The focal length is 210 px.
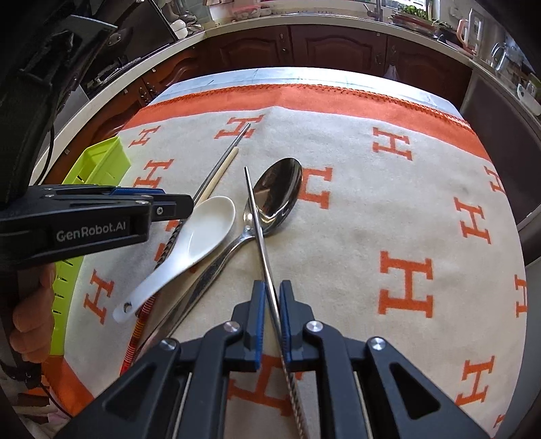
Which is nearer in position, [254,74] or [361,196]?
[361,196]

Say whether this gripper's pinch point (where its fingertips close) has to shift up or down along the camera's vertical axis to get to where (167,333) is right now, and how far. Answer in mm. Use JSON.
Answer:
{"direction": "down", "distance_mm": 36}

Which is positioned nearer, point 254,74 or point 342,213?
point 342,213

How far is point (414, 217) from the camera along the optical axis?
138mm

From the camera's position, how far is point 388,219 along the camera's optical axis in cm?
14.1

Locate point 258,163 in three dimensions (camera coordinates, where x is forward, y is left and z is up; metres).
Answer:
(0.184, 0.012, 0.064)

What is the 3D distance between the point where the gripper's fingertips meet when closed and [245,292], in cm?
1.8

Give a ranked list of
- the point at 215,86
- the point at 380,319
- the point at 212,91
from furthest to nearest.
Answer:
the point at 215,86, the point at 212,91, the point at 380,319

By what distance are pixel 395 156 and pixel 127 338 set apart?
296 millimetres

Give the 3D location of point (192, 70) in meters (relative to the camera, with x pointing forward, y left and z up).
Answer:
(0.574, 0.306, 0.629)

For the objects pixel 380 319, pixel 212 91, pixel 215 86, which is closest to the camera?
pixel 380 319

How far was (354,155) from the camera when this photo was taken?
0.17m

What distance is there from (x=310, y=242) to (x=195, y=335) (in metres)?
0.10

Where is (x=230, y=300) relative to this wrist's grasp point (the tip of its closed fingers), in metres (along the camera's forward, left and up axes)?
(0.001, 0.028, -0.008)

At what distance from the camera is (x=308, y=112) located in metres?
0.22

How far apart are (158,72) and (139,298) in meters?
0.70

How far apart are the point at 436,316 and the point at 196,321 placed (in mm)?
168

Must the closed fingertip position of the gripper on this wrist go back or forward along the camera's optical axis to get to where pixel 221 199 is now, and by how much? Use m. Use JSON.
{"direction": "forward", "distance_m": 0.024}

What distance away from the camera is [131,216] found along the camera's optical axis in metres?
0.08

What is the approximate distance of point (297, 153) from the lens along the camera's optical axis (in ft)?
0.60

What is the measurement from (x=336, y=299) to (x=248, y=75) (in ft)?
1.34

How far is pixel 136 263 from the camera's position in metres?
0.15

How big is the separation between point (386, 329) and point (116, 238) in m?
0.15

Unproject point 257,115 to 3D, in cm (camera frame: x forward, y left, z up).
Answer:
(22.4, 1.8, 14.3)

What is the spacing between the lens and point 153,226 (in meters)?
0.17

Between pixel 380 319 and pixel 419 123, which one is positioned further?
pixel 419 123

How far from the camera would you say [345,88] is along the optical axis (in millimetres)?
245
